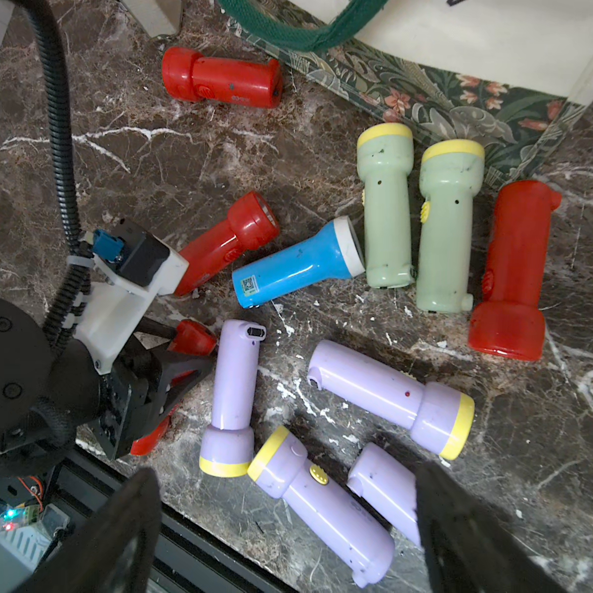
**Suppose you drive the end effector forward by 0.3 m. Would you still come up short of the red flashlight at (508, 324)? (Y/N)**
N.

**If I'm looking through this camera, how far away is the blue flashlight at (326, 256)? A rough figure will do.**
Approximately 0.27 m.

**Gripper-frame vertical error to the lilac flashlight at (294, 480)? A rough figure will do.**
0.15 m down.

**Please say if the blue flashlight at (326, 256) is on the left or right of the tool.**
Right.

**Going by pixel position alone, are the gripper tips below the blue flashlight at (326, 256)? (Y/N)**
Y.

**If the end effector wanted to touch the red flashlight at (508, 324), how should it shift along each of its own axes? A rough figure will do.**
0.15 m right, 0.03 m down, 0.13 m forward.

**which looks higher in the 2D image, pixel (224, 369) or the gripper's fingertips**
Pixel (224, 369).

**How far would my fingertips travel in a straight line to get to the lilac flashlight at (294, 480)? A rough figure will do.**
Approximately 0.18 m.

